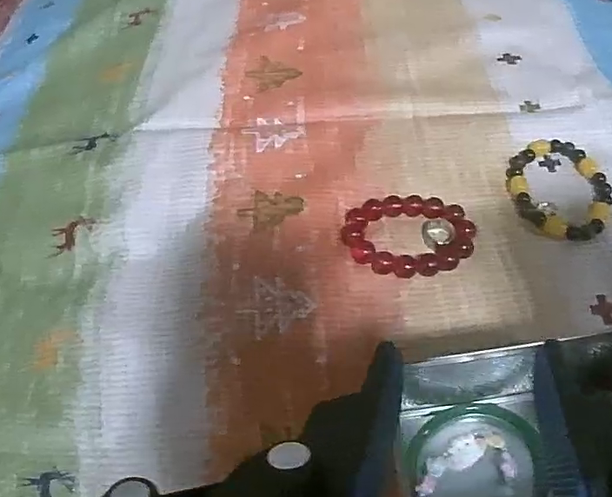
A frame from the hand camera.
Please determine whether the spot at pixel (160, 202) is closer to the camera than the spot at pixel (170, 403). -> Nope
Depth check: is the spot at pixel (392, 41) in front of the striped cloth at (109, 175) from the camera's point of view? -> Nope
Estimate the distance between the camera and the spot at pixel (388, 138). [centimetres] No need to be exact. Just the number. -> 36
